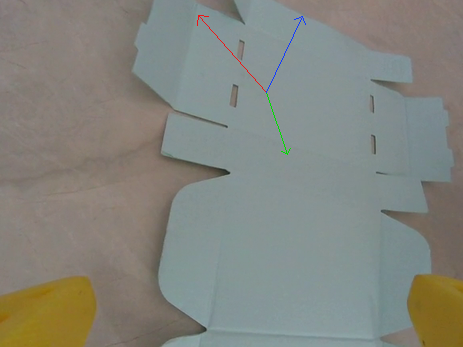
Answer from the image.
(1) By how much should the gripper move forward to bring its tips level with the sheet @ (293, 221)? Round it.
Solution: About 0.13 metres.
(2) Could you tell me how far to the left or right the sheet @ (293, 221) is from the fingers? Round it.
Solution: Something like 0.03 metres right.
